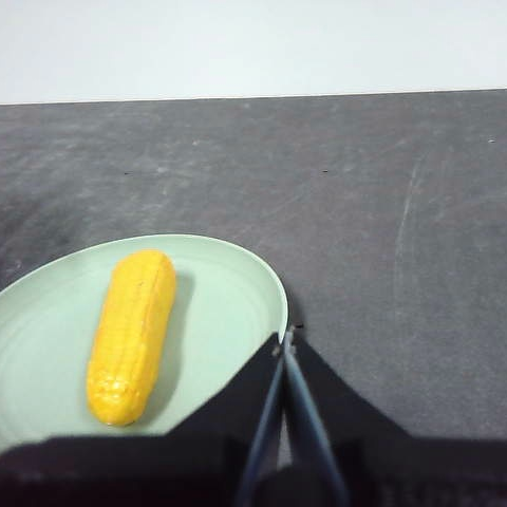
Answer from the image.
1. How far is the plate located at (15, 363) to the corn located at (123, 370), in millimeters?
approximately 98mm
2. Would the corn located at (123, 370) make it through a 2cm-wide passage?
no
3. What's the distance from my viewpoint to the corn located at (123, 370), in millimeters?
approximately 242mm
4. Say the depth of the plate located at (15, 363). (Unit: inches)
approximately 11.5in
